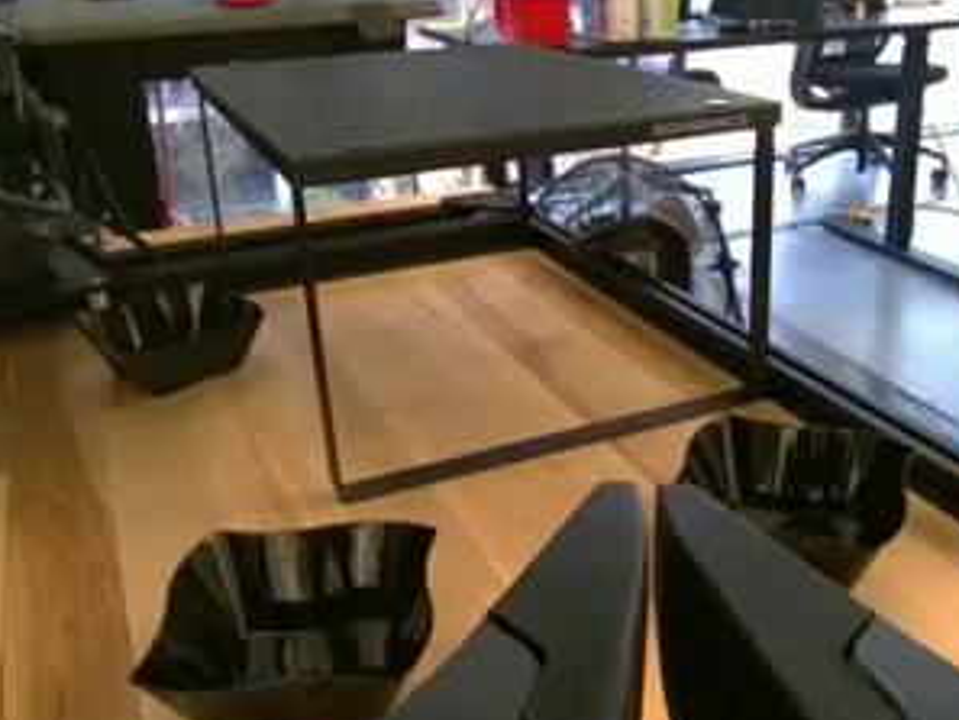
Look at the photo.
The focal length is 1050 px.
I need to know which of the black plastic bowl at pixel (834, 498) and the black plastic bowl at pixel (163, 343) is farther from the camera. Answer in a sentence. The black plastic bowl at pixel (163, 343) is more distant.
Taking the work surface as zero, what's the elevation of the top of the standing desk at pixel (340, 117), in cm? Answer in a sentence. It reaches 15.0 centimeters.
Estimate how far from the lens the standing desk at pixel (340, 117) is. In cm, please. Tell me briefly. Looks like 47.9 centimeters.
